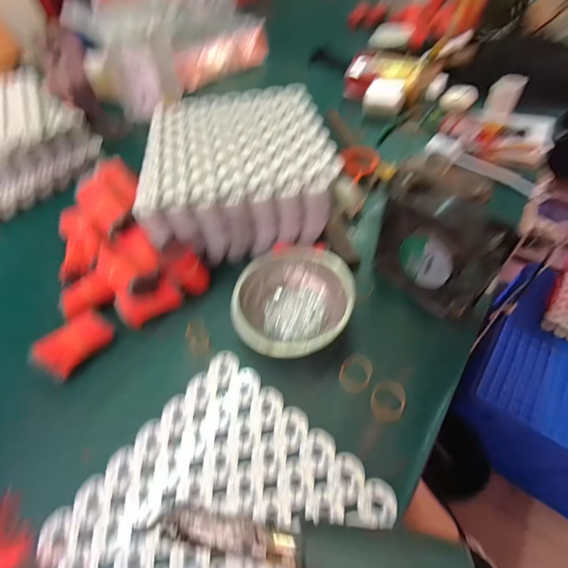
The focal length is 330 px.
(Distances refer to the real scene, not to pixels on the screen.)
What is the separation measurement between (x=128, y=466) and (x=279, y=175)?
32.4 cm

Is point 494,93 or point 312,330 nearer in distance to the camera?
point 312,330

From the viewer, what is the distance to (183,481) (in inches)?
11.61

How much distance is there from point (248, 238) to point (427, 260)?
211mm

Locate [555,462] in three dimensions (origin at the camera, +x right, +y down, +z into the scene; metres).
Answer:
(0.615, 0.405, 0.759)

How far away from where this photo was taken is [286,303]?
0.398 m

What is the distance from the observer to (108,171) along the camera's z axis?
40.3 cm

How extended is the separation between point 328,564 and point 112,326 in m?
0.310

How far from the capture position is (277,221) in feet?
1.327

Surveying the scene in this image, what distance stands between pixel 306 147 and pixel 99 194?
248mm

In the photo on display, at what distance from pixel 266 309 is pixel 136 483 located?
0.681ft

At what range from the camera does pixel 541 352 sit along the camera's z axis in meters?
0.844

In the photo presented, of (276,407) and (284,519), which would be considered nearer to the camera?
(284,519)

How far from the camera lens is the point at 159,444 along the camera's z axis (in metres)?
0.314

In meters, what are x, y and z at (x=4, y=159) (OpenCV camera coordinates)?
(-0.411, -0.183, 0.492)

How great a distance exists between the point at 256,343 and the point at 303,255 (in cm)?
12.8

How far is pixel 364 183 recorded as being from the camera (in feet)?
1.696

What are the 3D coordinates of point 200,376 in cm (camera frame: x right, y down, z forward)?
(-8.7, 9.6, 35.1)

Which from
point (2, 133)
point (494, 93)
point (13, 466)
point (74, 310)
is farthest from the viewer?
point (494, 93)

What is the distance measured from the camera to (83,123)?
1.839 feet

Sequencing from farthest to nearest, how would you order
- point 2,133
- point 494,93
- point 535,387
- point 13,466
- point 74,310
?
1. point 535,387
2. point 494,93
3. point 2,133
4. point 74,310
5. point 13,466

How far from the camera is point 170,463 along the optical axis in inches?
11.95
